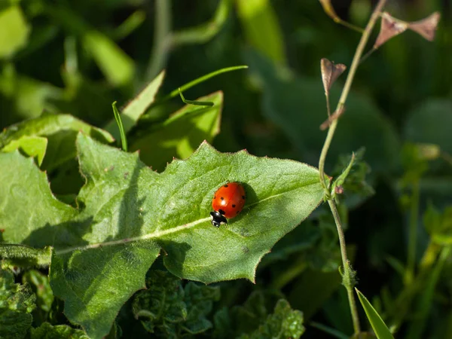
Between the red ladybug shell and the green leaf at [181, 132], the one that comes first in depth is the red ladybug shell.
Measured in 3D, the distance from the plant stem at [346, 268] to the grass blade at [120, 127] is 4.6 cm.
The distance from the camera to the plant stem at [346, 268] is 13.8 cm.
